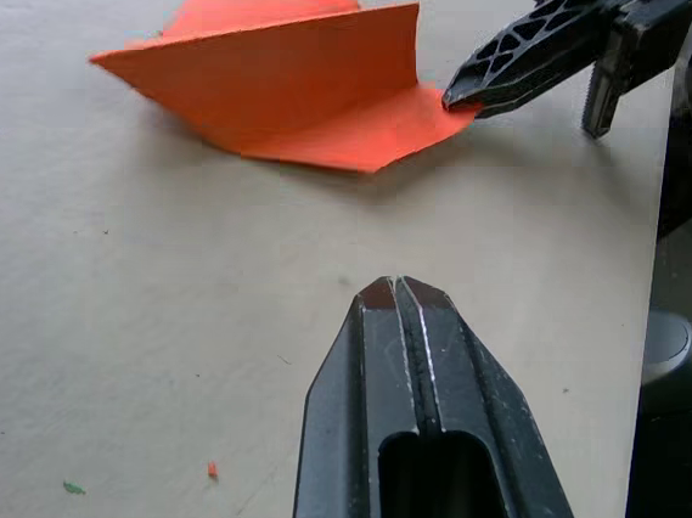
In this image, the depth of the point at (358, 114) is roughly 8.0 in.
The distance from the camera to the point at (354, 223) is 6.9 in.
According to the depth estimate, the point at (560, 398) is 6.4 in from the camera.
